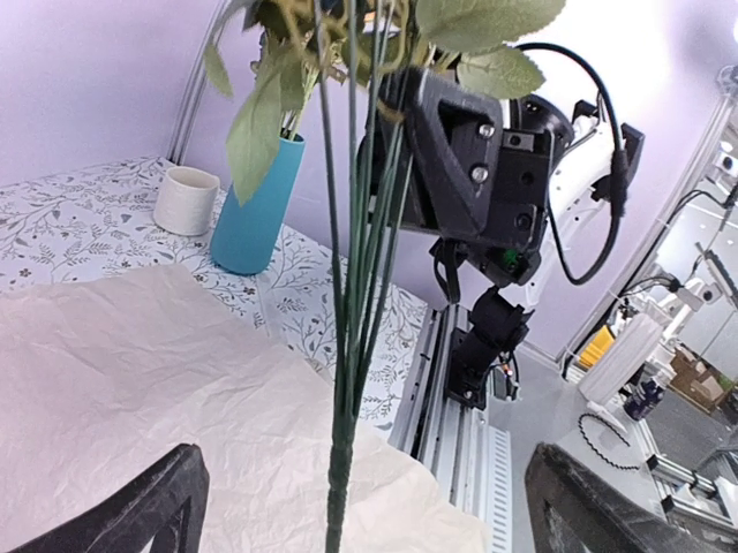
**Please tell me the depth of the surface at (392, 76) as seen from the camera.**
Roughly 0.117 m

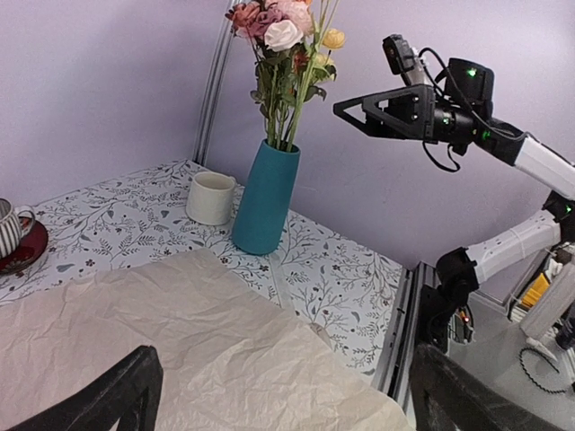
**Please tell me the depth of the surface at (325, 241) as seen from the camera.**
Roughly 0.714 m

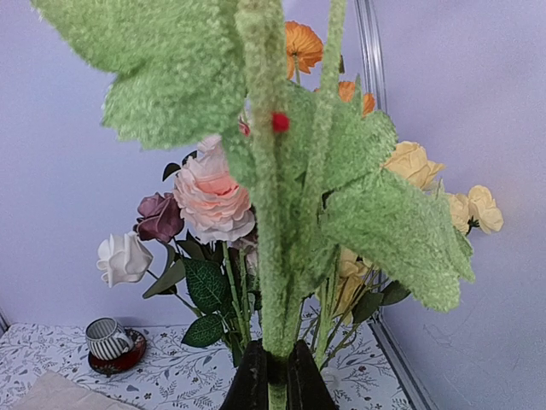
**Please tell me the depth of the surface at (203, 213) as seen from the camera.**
Roughly 0.194 m

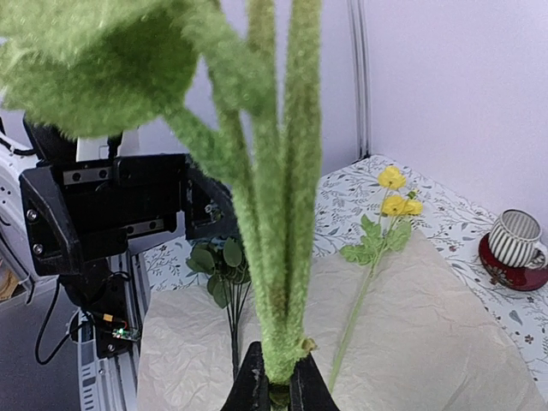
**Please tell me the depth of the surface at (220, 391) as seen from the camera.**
Roughly 0.335 m

